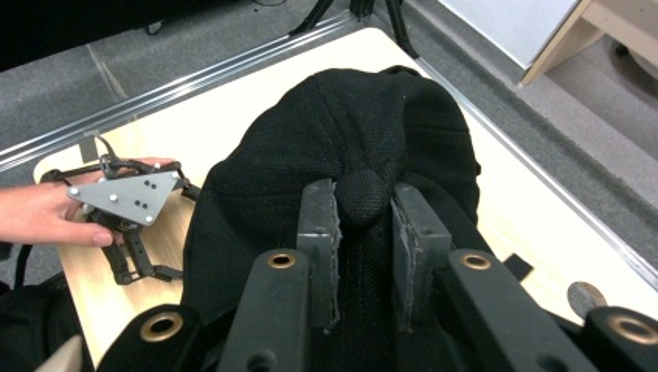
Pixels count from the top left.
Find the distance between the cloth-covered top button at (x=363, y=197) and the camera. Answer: 9 cm.
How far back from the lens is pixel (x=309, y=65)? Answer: 58 cm.
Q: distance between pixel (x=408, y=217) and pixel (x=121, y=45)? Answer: 176 cm.
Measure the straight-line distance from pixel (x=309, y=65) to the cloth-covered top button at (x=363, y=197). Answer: 53 cm.
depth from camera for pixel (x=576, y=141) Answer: 130 cm.
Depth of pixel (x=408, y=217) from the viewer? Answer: 8 cm.
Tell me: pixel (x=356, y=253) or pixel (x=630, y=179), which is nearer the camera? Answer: Pixel (x=356, y=253).
